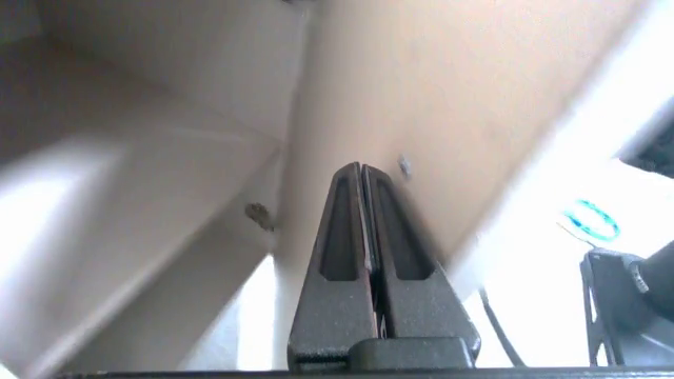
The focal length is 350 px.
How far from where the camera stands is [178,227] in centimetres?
37.1

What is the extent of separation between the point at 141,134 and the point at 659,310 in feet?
2.027

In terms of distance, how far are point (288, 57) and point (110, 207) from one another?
0.879ft

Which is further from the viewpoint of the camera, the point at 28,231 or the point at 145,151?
the point at 145,151

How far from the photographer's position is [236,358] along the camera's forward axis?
0.667 metres

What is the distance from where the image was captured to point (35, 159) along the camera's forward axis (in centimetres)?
37.8

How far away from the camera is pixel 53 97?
1.470ft

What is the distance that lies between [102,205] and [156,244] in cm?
7.6

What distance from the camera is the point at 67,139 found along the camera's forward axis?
0.409 m

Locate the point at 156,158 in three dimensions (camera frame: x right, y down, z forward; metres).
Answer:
(-0.225, -0.045, 0.428)

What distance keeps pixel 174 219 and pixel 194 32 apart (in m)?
0.257

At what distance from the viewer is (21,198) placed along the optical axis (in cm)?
34.2

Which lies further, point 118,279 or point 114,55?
point 114,55

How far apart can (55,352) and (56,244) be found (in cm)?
10.0

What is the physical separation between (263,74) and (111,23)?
24.4 centimetres

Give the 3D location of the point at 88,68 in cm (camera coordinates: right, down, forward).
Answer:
(-36.8, -18.7, 50.5)

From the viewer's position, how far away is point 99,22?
49.2 cm

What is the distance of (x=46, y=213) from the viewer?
0.340 meters

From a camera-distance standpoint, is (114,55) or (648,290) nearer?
(648,290)

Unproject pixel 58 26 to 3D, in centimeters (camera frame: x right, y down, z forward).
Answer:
(-42.4, -25.6, 51.8)

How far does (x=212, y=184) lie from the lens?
0.422 metres
